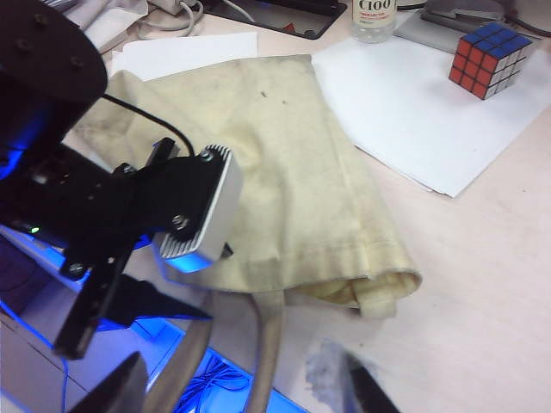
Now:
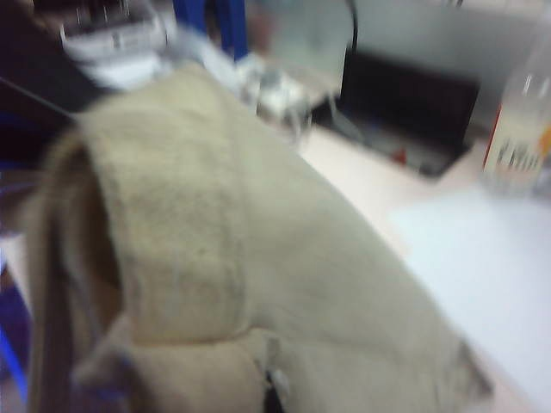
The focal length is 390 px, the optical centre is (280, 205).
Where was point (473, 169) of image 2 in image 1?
[346, 26]
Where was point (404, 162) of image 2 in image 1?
[291, 32]
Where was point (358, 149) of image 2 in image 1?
[249, 28]
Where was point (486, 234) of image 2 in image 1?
[359, 73]
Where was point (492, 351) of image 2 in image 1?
[365, 149]
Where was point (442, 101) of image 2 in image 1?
out of view
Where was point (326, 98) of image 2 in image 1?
out of view
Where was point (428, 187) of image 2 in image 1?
[310, 46]
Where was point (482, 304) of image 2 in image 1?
[357, 121]
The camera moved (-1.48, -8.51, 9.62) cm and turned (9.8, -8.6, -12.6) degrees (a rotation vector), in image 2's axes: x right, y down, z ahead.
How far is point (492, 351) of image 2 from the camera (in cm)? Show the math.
Match in image 1: (365, 149)
Lens distortion: small
With the camera's turn undone = (365, 149) rotated by (-9.8, 8.6, 12.6) degrees = (431, 242)
Parallax in y = 242 - 351 = -109 px
Pixels from centre = 242 - 205 = 37 px
Depth = (focal length × move down - pixels from centre × move ahead) / parallax = (390 × (-8.51) - 37 × 9.62) / (-109) = (-3318.9 - 355.94) / (-109) = -3674.84 / (-109) = 33.7 cm
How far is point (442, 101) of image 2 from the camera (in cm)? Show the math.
Match in image 1: out of view, so can't triangulate
Depth by eye ≈ 57.0 cm
